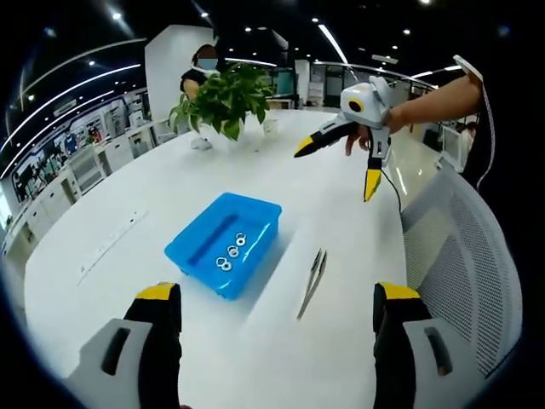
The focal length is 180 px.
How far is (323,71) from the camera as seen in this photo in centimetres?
465.0

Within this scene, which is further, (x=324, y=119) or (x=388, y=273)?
(x=324, y=119)

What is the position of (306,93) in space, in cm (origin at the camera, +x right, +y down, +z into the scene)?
(103.1, -382.4, 524.6)

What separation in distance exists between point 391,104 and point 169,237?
18.63 inches

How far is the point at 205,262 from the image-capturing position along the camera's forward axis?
269 millimetres

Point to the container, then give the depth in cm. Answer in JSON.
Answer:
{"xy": [197, 260], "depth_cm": 27.0}

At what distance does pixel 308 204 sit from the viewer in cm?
38.9

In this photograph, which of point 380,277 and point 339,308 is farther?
point 380,277

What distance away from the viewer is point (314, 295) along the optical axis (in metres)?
0.224

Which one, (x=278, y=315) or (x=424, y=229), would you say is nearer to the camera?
(x=278, y=315)

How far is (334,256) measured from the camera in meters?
0.277

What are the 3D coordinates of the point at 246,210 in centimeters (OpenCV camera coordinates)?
(-5.5, 0.9, 33.2)

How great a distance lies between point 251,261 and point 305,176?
311mm

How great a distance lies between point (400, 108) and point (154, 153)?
1.037 meters

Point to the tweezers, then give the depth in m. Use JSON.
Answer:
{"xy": [314, 282], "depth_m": 0.241}

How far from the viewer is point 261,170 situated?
1.711 feet

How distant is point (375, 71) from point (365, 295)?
681.5 centimetres

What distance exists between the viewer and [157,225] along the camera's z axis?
342mm

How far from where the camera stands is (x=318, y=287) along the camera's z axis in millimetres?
234
